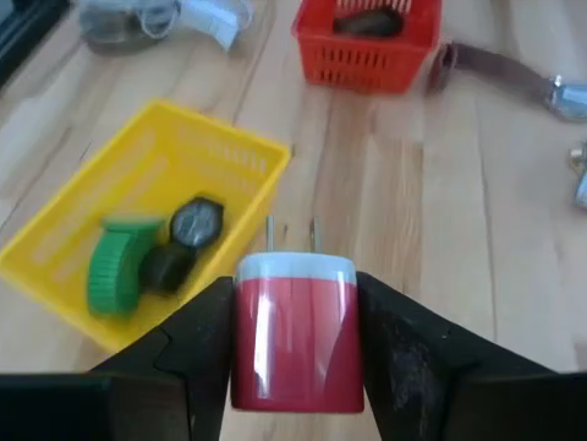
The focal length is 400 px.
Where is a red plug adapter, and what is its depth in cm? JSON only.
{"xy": [297, 341], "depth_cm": 8.3}
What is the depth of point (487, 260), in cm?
26.3
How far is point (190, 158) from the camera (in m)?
0.29
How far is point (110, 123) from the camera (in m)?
0.35
